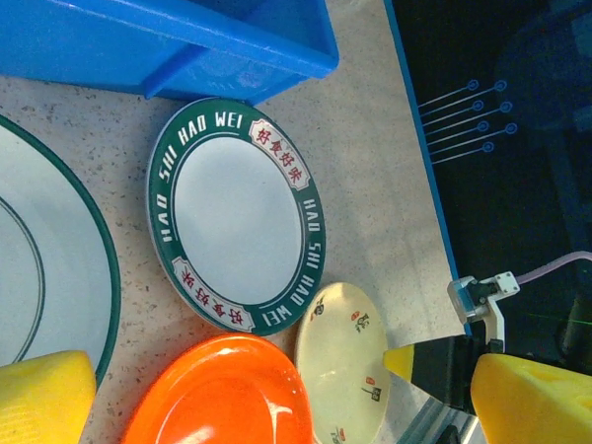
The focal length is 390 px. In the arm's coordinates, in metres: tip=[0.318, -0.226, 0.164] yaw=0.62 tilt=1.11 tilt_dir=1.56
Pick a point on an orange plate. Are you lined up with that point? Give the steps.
Orange plate: at (229, 406)
Spot straight below the gripper: (55, 369)
Offset right in the image ≈ 0.115 m
Offset up in the image ≈ -0.023 m
Image right, in the arm's axes = (cos(yaw), sin(yaw)) = (cos(0.62), sin(0.62)) = (0.814, 0.581)
Image up, in the arm's axes = (-sin(yaw), cos(yaw)) = (-0.581, 0.814)
Move = offset right × image right + offset up × image up = 0.115 × (0.814, 0.581) + (-0.023) × (-0.581, 0.814) = (0.107, 0.048) m
Goal = tip + move = (0.318, -0.226) + (0.107, 0.048) = (0.425, -0.178) m
Length of the move = √(0.107² + 0.048²) = 0.117 m
Lined up (within 0.02 m)? 0.117 ≥ 0.02, so no
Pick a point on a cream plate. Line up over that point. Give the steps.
Cream plate: at (340, 346)
Spot straight below the gripper: (55, 369)
Offset right in the image ≈ 0.256 m
Offset up in the image ≈ 0.021 m
Image right, in the arm's axes = (cos(yaw), sin(yaw)) = (cos(0.62), sin(0.62)) = (0.814, 0.581)
Image up, in the arm's axes = (-sin(yaw), cos(yaw)) = (-0.581, 0.814)
Move = offset right × image right + offset up × image up = 0.256 × (0.814, 0.581) + 0.021 × (-0.581, 0.814) = (0.196, 0.166) m
Goal = tip + move = (0.318, -0.226) + (0.196, 0.166) = (0.514, -0.060) m
Length of the move = √(0.196² + 0.166²) = 0.257 m
Already lined up (within 0.02 m)? 0.257 ≥ 0.02, so no
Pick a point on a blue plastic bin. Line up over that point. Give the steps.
Blue plastic bin: at (244, 48)
Spot straight below the gripper: (55, 369)
Offset right in the image ≈ 0.030 m
Offset up in the image ≈ 0.157 m
Image right, in the arm's axes = (cos(yaw), sin(yaw)) = (cos(0.62), sin(0.62)) = (0.814, 0.581)
Image up, in the arm's axes = (-sin(yaw), cos(yaw)) = (-0.581, 0.814)
Move = offset right × image right + offset up × image up = 0.030 × (0.814, 0.581) + 0.157 × (-0.581, 0.814) = (-0.067, 0.145) m
Goal = tip + move = (0.318, -0.226) + (-0.067, 0.145) = (0.251, -0.081) m
Length of the move = √((-0.067)² + 0.145²) = 0.160 m
Already lined up (within 0.02 m)? 0.160 ≥ 0.02, so no
